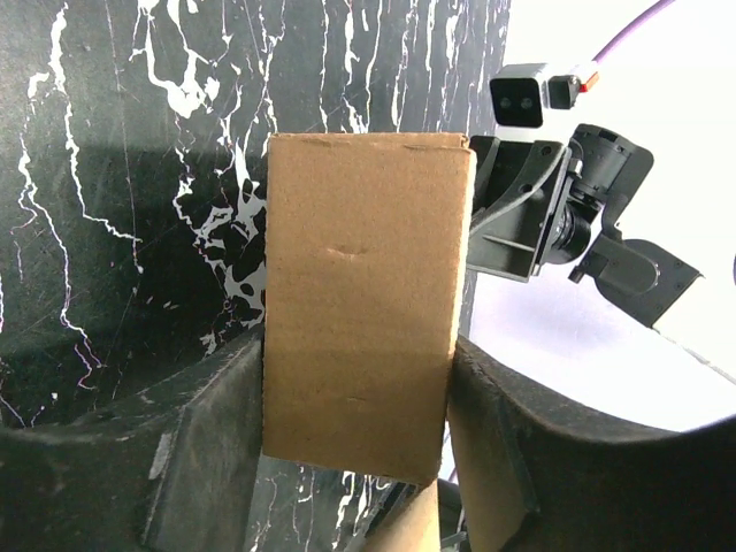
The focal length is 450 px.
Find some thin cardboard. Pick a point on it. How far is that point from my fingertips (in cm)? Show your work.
Where the fingertips would meet: at (354, 336), depth ≈ 14.9 cm
Thin cardboard: at (369, 219), depth ≈ 10.8 cm
Forward = object depth - fingertip depth = 10.8 - 14.9 = -4.1 cm
Right of the fingertips ≈ 0.4 cm
Down from the fingertips ≈ -3.3 cm
Straight-line distance = √(forward² + right² + down²) = √((-4.1)² + 0.4² + (-3.3)²) = 5.3 cm
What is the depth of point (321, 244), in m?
0.11
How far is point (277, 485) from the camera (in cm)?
24.8
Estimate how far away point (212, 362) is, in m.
0.11
